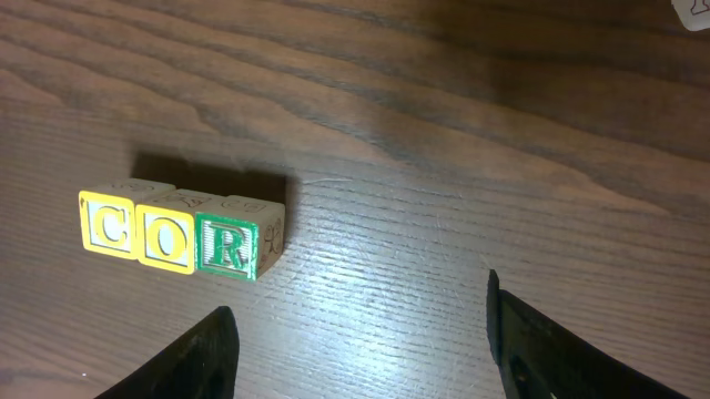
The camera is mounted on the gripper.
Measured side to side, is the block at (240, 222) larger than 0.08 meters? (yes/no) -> no
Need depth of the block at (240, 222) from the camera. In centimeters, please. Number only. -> 15.1
